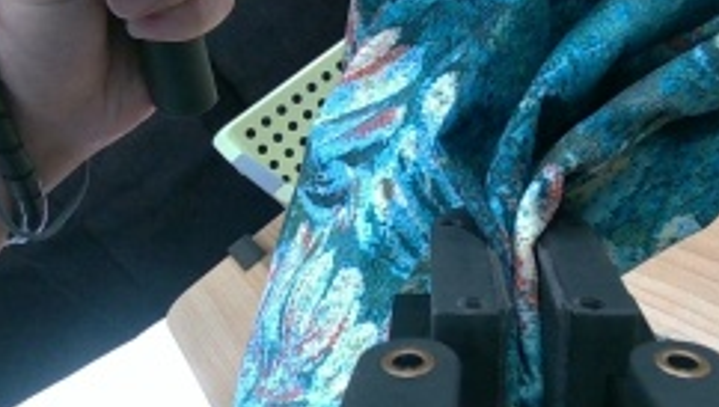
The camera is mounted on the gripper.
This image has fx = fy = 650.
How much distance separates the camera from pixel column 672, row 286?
Roughly 28.6 cm.
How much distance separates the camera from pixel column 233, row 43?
Roughly 127.8 cm.
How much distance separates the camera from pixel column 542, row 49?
Roughly 10.4 cm.
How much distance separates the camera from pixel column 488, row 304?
Roughly 7.7 cm.
